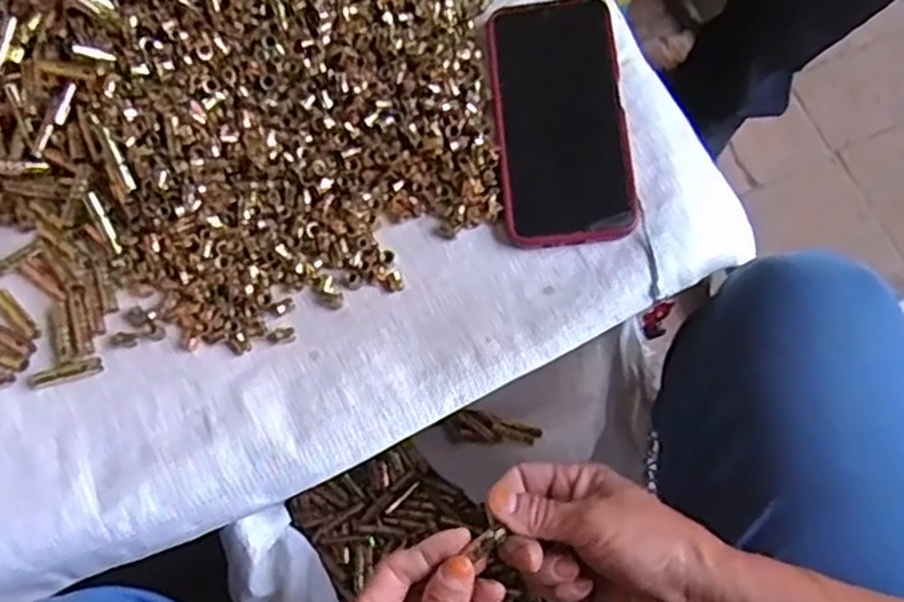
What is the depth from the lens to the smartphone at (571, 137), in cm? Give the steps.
Edge pixels: (547, 0), (576, 245)
True size across the view ≈ 15.5 cm
Size in pixels = √((576 − 547)² + (245 − 0)²) = 247 px
Focal length ≈ 790 px
Distance from the camera = focal length × true size / size in pixels = 790 × 15.5 / 247 = 49.6 cm
